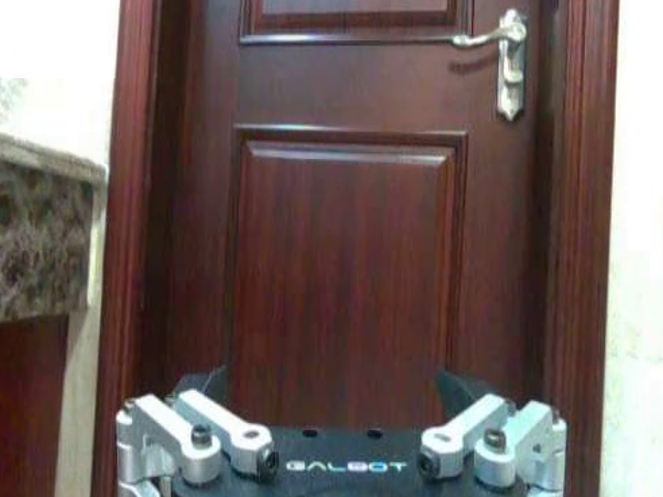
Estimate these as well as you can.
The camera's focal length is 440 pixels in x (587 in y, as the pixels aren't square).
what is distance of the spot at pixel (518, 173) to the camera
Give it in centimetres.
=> 75.7 cm
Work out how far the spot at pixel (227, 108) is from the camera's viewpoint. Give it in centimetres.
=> 84.6 cm
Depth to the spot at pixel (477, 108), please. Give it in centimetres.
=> 77.0 cm
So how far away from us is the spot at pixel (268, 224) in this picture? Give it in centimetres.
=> 83.0 cm
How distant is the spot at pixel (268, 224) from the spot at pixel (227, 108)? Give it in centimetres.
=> 19.3 cm
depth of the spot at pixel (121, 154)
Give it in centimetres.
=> 76.8 cm
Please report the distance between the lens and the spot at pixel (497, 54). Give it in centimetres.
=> 76.2 cm
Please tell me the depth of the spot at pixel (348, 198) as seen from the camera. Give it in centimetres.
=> 80.6 cm
